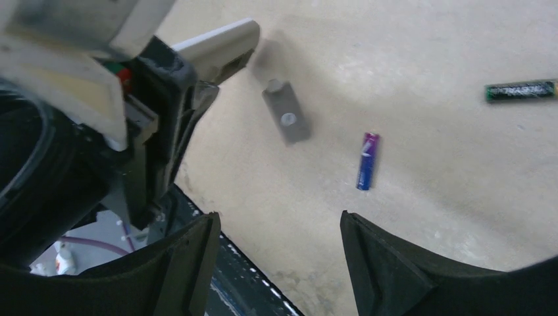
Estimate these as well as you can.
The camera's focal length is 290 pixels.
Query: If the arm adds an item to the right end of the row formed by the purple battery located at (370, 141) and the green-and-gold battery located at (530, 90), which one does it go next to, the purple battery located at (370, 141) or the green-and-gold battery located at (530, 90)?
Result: the green-and-gold battery
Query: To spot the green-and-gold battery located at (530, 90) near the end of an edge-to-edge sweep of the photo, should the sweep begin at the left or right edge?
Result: left
